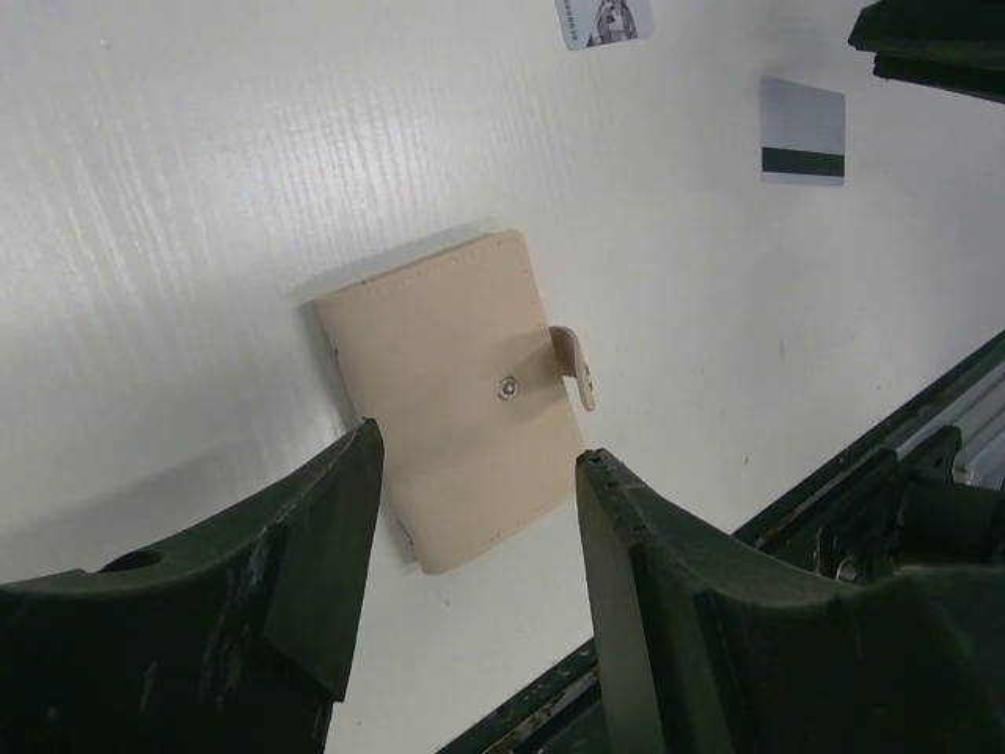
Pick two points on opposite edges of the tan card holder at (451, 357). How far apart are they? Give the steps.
Actual size ≈ 10.3 cm
Edges: (422, 261), (524, 525)
Size in pixels = √((524 − 422)² + (525 − 261)²) = 283 px
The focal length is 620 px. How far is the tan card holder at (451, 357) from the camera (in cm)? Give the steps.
Distance = focal length × actual size ÷ size in pixels = 620 × 10.3 ÷ 283 = 22.6 cm
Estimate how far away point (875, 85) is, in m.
0.382
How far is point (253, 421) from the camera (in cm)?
18.9
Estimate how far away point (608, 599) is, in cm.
10.8
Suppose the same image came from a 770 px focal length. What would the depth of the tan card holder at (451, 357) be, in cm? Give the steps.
Distance = focal length × actual size ÷ size in pixels = 770 × 10.3 ÷ 283 = 28.0 cm
